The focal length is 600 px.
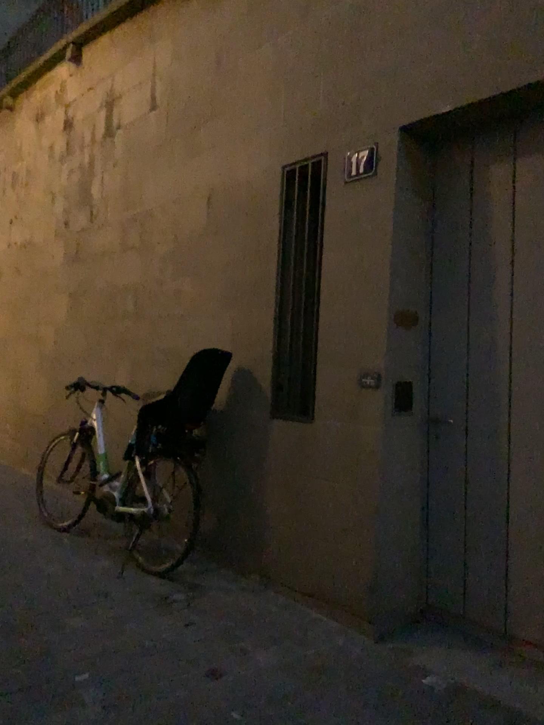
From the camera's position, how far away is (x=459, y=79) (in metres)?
2.57

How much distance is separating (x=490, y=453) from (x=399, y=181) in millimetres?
1338

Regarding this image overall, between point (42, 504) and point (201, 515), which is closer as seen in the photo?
point (201, 515)

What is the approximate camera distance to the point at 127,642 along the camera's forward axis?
267 cm

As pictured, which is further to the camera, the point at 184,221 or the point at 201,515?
the point at 184,221

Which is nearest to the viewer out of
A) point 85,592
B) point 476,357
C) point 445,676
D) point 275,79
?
point 445,676

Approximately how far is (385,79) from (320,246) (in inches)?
33.3

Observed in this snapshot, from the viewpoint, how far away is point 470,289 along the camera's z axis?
2770 mm

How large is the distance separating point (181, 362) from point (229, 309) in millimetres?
636

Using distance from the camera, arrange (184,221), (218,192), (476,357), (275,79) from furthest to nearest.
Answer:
(184,221) → (218,192) → (275,79) → (476,357)

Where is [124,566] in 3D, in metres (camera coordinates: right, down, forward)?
(-0.85, 1.23, 3.49)

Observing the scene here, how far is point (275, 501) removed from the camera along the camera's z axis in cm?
327

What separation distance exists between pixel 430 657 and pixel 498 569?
0.48 m

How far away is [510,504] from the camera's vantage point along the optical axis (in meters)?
2.62

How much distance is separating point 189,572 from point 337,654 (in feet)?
3.68

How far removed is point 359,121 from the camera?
2.98 metres

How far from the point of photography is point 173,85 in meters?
4.36

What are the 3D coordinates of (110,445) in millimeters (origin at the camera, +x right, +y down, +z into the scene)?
(-1267, 712, 4770)

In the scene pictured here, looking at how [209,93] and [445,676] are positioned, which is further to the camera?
[209,93]

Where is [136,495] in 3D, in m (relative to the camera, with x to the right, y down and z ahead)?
(-0.83, 0.87, 3.71)

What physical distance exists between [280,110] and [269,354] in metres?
1.39

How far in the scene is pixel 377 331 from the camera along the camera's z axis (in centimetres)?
285

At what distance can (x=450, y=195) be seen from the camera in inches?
112
